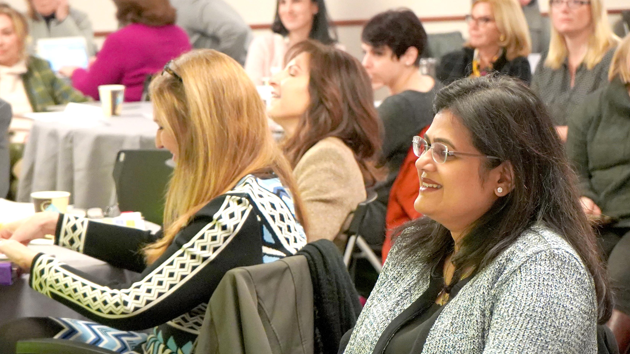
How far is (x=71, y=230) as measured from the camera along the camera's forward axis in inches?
105

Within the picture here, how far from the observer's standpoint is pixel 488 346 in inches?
63.9

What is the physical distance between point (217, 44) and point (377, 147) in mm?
3413

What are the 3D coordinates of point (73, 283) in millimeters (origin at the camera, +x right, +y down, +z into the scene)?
(-510, 226, 2375)

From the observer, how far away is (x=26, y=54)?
5.80 metres

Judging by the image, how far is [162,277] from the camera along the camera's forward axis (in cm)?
230

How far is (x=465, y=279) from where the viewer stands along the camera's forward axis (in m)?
1.81

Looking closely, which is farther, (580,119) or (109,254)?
(580,119)

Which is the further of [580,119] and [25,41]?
[25,41]

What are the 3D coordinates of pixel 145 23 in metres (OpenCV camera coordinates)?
(-0.87, -0.79, 5.74)

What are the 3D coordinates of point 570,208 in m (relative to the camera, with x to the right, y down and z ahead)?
(0.41, 0.05, 1.81)

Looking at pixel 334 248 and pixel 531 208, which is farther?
pixel 334 248

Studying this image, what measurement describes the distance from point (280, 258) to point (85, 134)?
8.86 ft

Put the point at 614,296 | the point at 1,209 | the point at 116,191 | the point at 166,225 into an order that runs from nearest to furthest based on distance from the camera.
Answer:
the point at 614,296 < the point at 166,225 < the point at 1,209 < the point at 116,191

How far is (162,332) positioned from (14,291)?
0.40 m

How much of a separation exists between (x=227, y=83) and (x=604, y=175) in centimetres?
205

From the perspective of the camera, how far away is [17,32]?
225 inches

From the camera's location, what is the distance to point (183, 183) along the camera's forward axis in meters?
2.48

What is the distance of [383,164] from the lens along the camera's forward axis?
407 centimetres

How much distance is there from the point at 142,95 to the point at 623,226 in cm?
281

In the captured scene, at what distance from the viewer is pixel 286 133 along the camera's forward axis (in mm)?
3594

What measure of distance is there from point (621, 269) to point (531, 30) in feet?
16.9

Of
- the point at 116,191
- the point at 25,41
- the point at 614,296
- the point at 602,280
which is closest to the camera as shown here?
the point at 602,280
